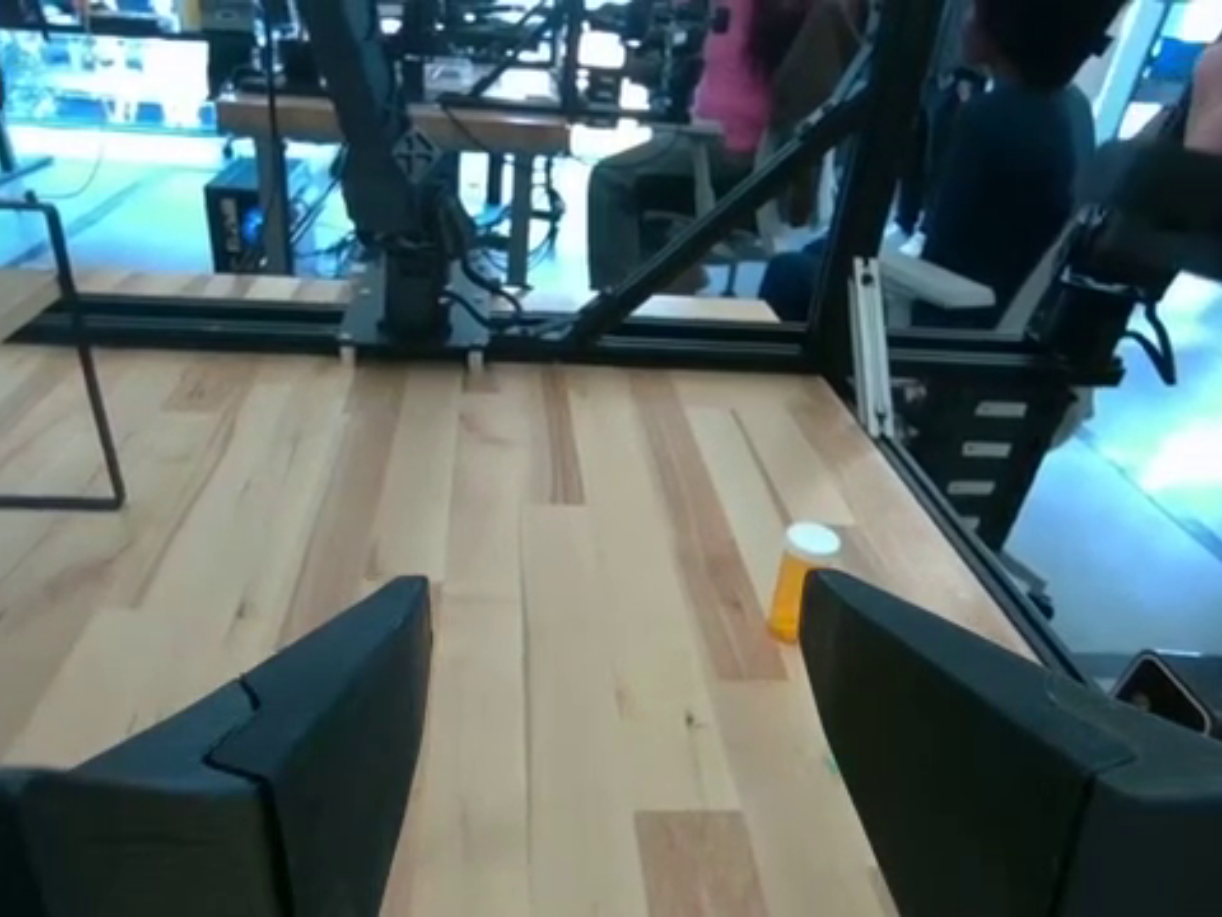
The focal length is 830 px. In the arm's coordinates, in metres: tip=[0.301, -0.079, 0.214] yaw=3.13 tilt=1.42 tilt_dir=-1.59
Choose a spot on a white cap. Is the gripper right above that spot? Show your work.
White cap: at (813, 538)
Where the gripper would land: below the picture
Gap right in the picture ~ 0.140 m
Gap up in the picture ~ 0.262 m
Picture right, in the arm's axes = (cos(yaw), sin(yaw)) = (cos(3.13), sin(3.13)) = (-1.000, 0.012)
Picture up, in the arm's axes = (-sin(yaw), cos(yaw)) = (-0.012, -1.000)
Move = gap right * picture right + gap up * picture up = 0.140 * (-1.000, 0.012) + 0.262 * (-0.012, -1.000) = (-0.143, -0.260) m
Goal = tip + move = (0.301, -0.079) + (-0.143, -0.260) = (0.158, -0.339) m
Distance to move = sqrt((-0.143)**2 + (-0.260)**2) = 0.297 m
Lined up (within 0.02 m)? 0.297 >= 0.02, so no
